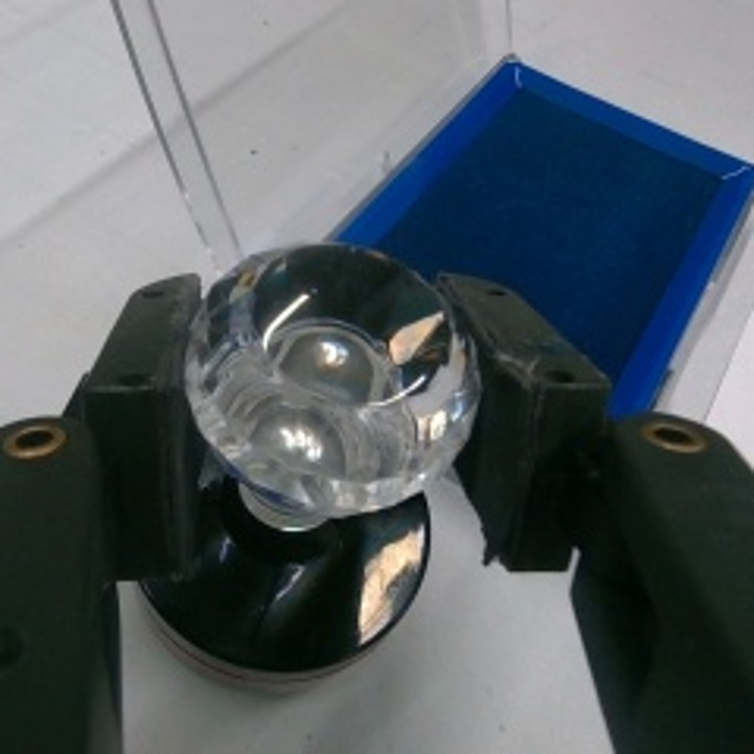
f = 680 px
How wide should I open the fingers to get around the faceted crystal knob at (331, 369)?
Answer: It measures about 1.6 inches.
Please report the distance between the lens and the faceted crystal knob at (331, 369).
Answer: About 3.8 inches.
